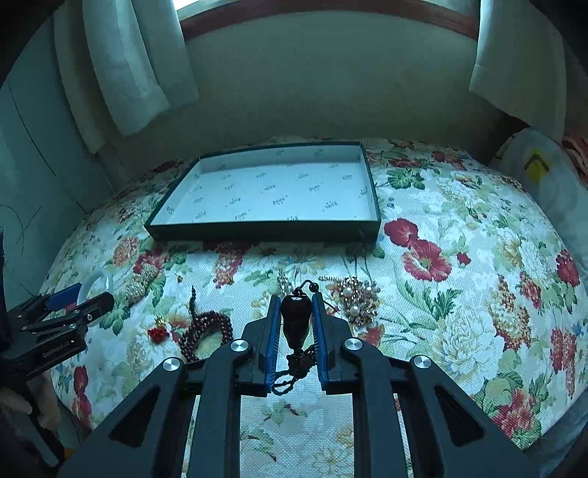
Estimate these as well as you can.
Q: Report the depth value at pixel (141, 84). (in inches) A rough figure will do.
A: Approximately 12 in
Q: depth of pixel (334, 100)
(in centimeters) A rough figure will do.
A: Approximately 49 cm
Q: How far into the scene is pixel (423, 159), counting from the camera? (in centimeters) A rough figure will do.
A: Approximately 41 cm
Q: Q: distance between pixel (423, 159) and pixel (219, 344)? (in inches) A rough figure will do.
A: Approximately 20 in
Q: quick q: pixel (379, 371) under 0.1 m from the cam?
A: Yes
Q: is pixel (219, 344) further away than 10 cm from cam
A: Yes
